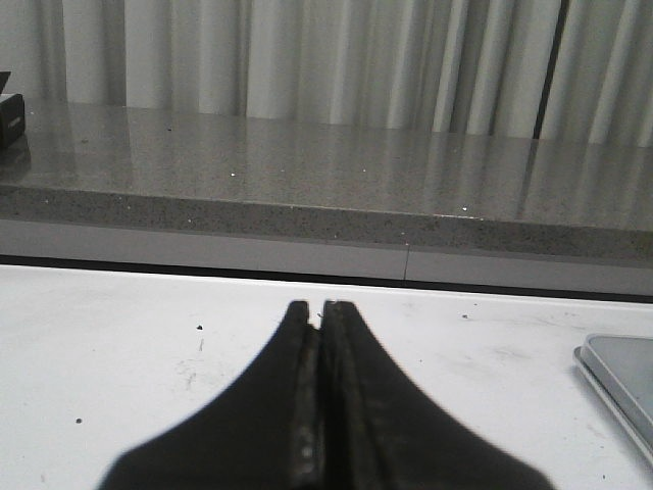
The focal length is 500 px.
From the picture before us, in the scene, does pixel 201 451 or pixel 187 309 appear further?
pixel 187 309

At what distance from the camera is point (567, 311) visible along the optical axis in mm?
579

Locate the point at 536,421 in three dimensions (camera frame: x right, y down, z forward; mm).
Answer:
(165, 157, 399)

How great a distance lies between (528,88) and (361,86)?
333 mm

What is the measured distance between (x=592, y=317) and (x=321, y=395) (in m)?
0.567

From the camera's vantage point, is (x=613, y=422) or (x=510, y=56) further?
(x=510, y=56)

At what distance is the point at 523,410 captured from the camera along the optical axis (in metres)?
0.410

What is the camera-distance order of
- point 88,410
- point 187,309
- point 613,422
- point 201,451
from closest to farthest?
point 201,451
point 88,410
point 613,422
point 187,309

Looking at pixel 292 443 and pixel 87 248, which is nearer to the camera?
pixel 292 443

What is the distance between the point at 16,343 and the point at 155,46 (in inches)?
28.80

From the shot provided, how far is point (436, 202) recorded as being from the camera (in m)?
0.613

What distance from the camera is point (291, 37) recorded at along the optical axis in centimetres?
99.9

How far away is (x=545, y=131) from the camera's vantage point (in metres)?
1.038

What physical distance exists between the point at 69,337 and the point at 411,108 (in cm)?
78.2

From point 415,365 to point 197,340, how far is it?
0.666 ft

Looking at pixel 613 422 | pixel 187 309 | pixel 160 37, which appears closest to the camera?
pixel 613 422

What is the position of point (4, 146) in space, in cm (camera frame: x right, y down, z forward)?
(-44.4, -10.4, 69.4)

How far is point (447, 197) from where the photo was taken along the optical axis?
25.16 inches

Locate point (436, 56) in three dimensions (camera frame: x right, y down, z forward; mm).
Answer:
(214, -325, 986)

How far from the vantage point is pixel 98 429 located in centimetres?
35.5

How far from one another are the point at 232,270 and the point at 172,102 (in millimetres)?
612

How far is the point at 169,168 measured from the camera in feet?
2.176

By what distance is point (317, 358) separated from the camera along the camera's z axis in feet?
0.329
